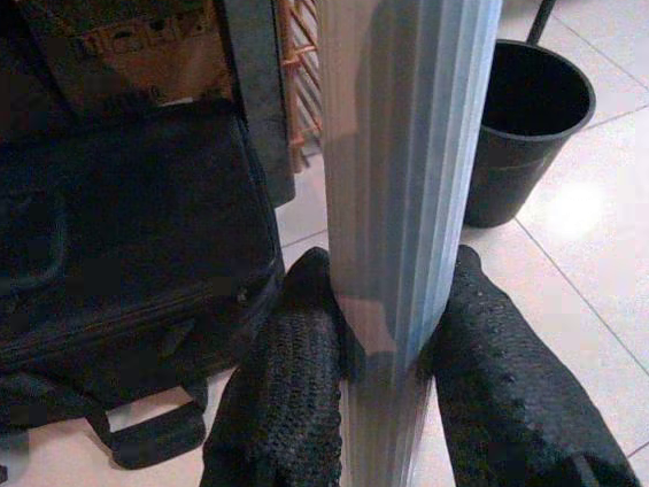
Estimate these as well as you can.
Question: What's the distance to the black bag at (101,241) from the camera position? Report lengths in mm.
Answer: 630

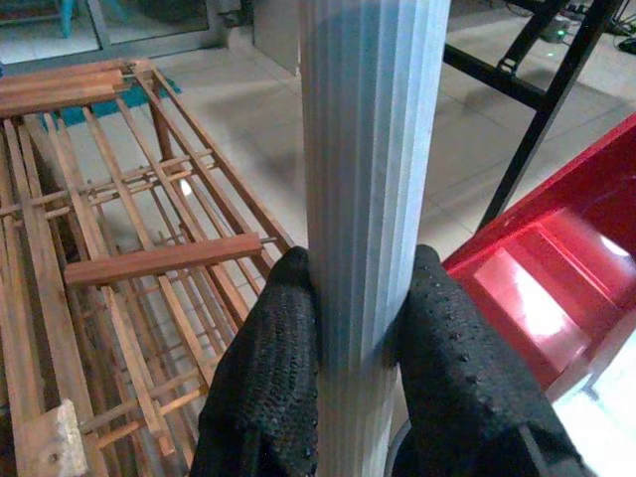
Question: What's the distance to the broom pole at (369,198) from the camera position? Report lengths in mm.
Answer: 65

